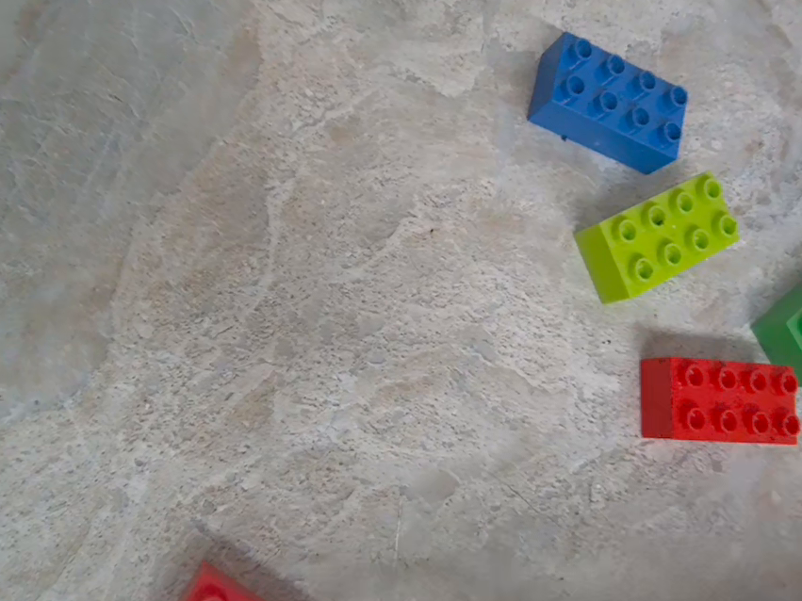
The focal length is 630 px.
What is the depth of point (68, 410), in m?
0.207
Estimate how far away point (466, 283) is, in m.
0.252
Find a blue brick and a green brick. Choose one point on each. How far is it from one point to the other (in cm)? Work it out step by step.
Blue brick: pixel (602, 101), depth ≈ 25.5 cm
Green brick: pixel (665, 235), depth ≈ 26.0 cm
Difference across the image ≈ 5.7 cm
Depth difference = 26.0 - 25.5 = 0.5 cm
Total distance = sqrt(difference across the image^2 + depth difference^2) = sqrt(5.7^2 + 0.5^2) = 5.7 cm
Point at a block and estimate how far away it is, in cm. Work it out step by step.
Location: (710, 399)
Edges: (641, 396), (794, 405)
Size in the image = sqrt((794 - 641)^2 + (405 - 396)^2) = 153 px
Real size ≈ 6.7 cm
Depth = focal length * real size / size in the image = 630 * 6.7 / 153 = 27.6 cm
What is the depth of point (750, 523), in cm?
27.3
